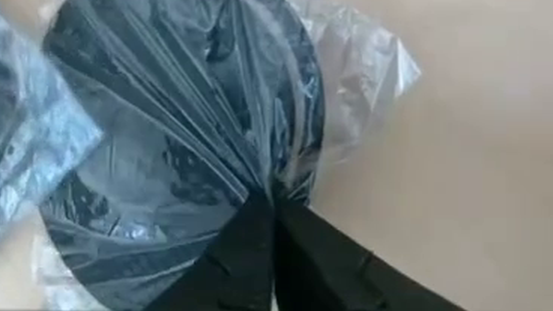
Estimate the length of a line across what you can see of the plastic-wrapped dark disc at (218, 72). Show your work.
True size ≈ 6.9 cm
Endpoints: (75, 169), (298, 19)
Apparent size = sqrt((298 - 75)^2 + (169 - 19)^2) = 269 px
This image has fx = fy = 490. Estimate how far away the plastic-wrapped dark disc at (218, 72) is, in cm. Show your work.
Depth = focal length * true size / apparent size = 490 * 6.9 / 269 = 12.6 cm
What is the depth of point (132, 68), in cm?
12.0
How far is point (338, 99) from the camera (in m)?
0.12
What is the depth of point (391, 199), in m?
0.13
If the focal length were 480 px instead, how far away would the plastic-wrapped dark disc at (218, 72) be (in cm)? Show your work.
Depth = focal length * true size / apparent size = 480 * 6.9 / 269 = 12.3 cm
